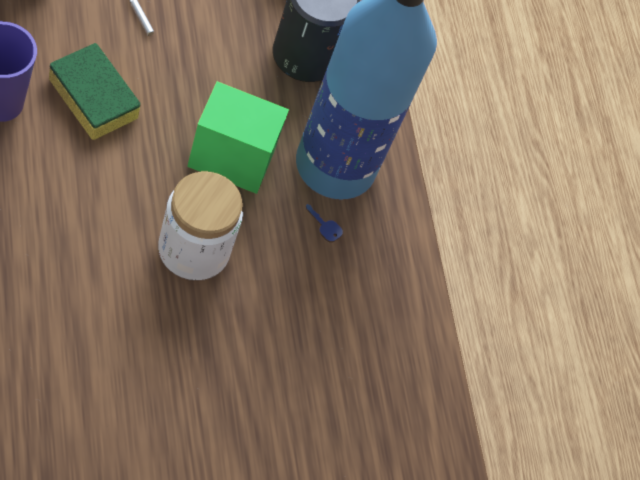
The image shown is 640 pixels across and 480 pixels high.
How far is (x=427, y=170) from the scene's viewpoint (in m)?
2.46

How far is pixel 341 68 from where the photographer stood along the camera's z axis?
1356mm

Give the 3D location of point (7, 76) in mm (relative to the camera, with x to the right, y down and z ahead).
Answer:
(-299, -157, 1399)

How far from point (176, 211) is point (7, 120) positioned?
24.0cm

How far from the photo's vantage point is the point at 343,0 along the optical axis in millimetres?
1506

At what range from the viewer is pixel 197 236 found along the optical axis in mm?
1366

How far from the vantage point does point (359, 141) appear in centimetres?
142.3

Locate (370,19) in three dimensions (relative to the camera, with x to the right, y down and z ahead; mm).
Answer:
(45, -197, 1308)

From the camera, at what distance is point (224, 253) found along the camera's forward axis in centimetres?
140.9

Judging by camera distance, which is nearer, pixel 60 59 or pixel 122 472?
pixel 122 472

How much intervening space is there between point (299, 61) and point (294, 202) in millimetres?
156

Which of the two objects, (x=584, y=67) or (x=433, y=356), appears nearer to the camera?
(x=433, y=356)

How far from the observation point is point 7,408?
1344 millimetres

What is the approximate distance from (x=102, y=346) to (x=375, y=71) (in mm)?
368

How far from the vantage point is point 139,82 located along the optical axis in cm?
153.9

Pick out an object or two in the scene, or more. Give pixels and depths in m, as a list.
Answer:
- sponge [94, 91]: 1.489 m
- can [309, 36]: 1.509 m

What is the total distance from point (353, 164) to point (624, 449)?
3.372 ft

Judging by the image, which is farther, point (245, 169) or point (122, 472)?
point (245, 169)
